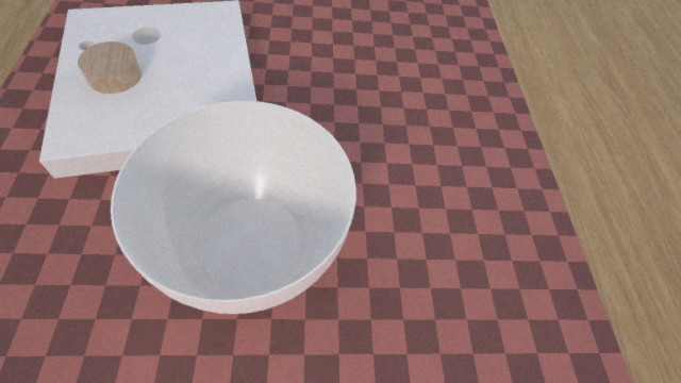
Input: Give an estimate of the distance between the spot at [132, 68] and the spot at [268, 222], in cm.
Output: Approximately 19 centimeters
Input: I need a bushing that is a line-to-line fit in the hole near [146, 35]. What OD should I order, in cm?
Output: Approximately 3 centimeters
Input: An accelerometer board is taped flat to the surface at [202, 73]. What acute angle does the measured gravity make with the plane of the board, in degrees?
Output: Approximately 90°
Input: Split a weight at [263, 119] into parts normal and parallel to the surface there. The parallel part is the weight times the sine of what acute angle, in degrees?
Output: Approximately 85°
